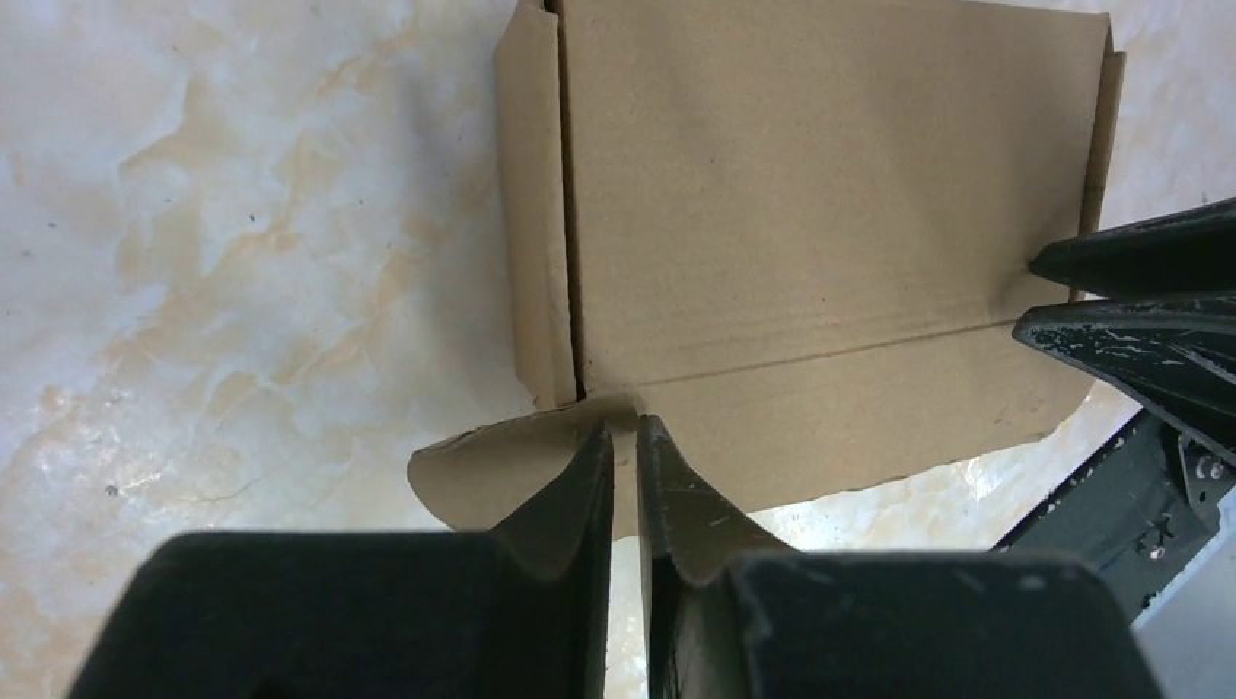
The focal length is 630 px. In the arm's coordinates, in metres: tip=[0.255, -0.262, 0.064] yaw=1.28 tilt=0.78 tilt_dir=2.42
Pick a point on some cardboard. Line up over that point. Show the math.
Cardboard: at (800, 168)
Going straight down, the gripper lands at: (564, 383)
Offset right in the image ≈ 0.044 m
Offset up in the image ≈ 0.062 m
Image right, in the arm's axes = (cos(yaw), sin(yaw)) = (cos(1.28), sin(1.28)) = (0.287, 0.958)
Image up, in the arm's axes = (-sin(yaw), cos(yaw)) = (-0.958, 0.287)
Move = offset right × image right + offset up × image up = 0.044 × (0.287, 0.958) + 0.062 × (-0.958, 0.287) = (-0.047, 0.060) m
Target = tip + move = (0.255, -0.262) + (-0.047, 0.060) = (0.208, -0.202) m
Length of the move = √((-0.047)² + 0.060²) = 0.076 m
Lined up before moving (within 0.02 m)? 0.076 ≥ 0.02, so no
